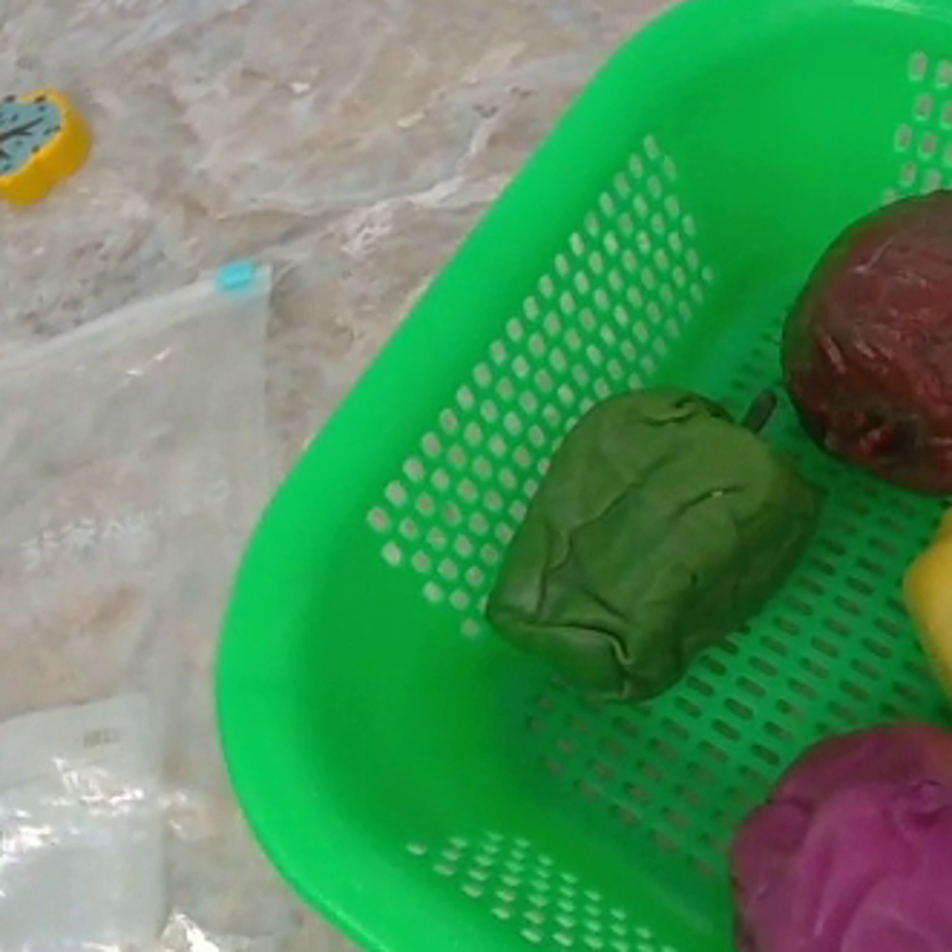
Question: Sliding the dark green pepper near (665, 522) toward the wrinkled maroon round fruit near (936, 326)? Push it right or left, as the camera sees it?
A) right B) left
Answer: A)

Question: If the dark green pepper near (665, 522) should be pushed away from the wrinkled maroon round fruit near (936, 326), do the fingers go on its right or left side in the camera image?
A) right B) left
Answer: A)

